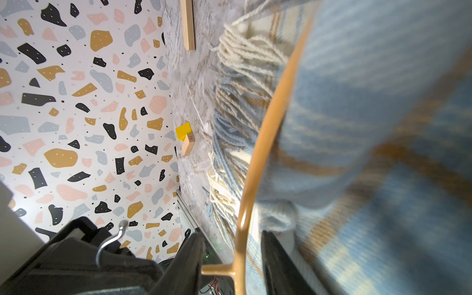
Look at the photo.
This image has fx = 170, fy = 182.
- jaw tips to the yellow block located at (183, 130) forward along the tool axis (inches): 12.8
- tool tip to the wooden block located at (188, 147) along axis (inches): 12.1
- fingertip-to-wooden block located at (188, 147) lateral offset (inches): 4.5 to the left
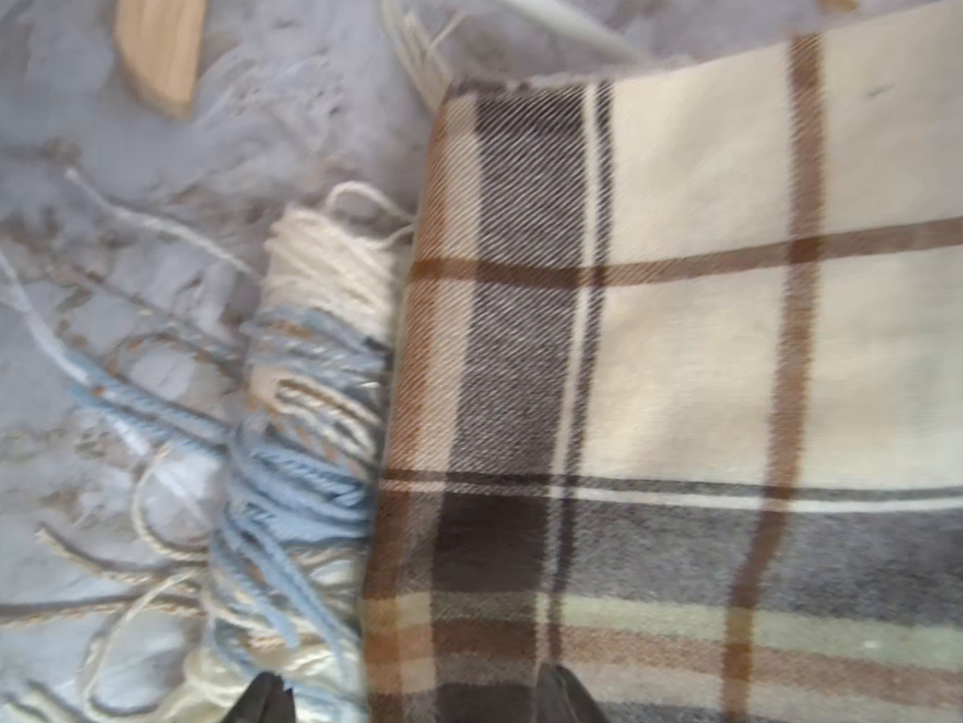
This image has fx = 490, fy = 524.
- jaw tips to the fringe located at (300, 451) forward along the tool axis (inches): 4.2
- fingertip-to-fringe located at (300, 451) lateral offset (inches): 1.8 to the left
